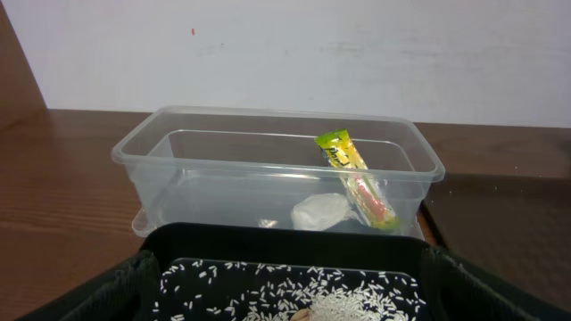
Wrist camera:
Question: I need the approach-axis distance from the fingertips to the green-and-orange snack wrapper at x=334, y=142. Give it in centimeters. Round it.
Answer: 25

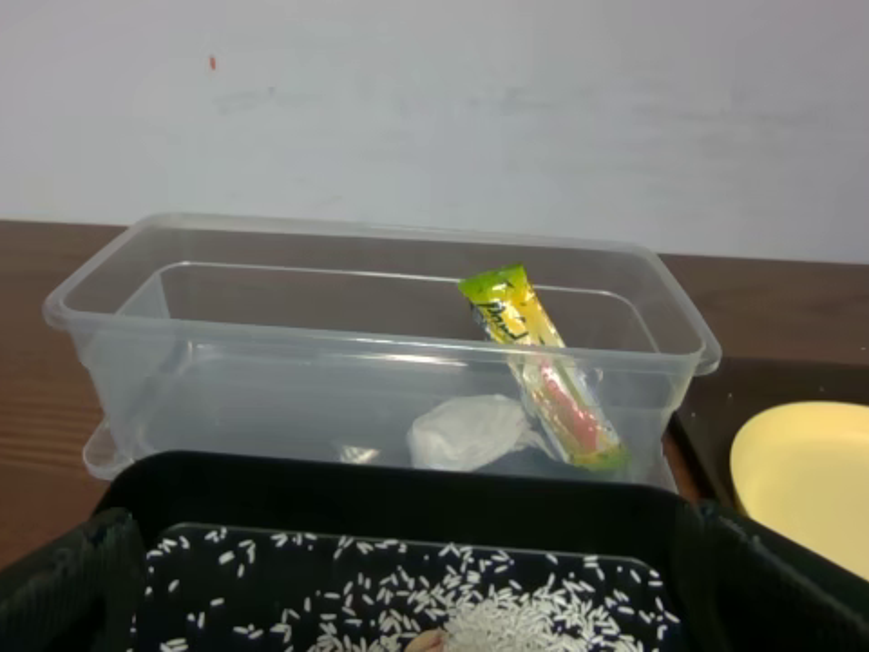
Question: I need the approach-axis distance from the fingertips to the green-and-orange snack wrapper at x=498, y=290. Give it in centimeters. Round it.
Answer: 25

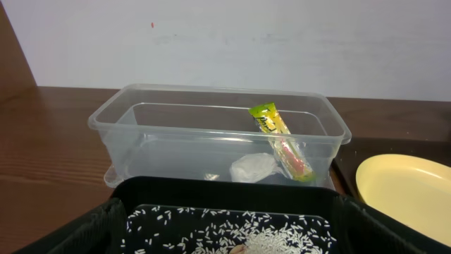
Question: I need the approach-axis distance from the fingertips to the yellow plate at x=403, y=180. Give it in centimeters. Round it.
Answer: 20

